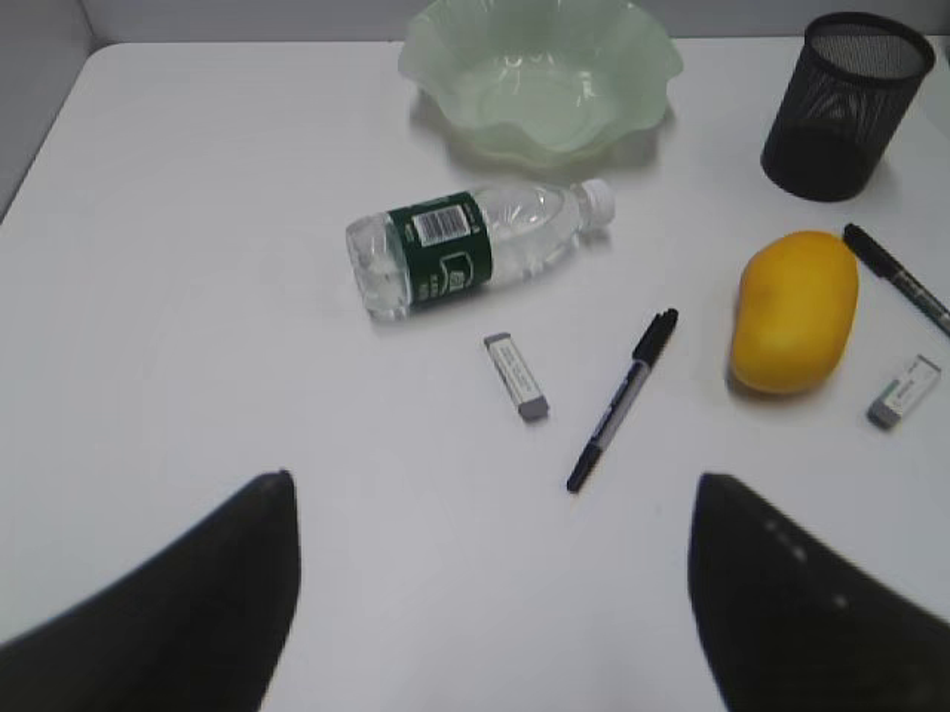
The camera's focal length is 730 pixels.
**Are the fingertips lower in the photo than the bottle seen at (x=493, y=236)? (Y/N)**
Y

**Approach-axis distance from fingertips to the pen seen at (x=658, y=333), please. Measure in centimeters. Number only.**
31.5

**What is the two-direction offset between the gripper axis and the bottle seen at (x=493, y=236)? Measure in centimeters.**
right 0.7; down 3.4

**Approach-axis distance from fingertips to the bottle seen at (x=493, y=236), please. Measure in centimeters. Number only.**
33.6

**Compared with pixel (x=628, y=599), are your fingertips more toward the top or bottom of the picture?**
top

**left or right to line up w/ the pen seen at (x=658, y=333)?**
right

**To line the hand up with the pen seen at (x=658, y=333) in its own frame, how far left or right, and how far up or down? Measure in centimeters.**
right 10.7; down 8.9

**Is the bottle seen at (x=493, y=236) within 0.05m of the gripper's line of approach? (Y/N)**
Y

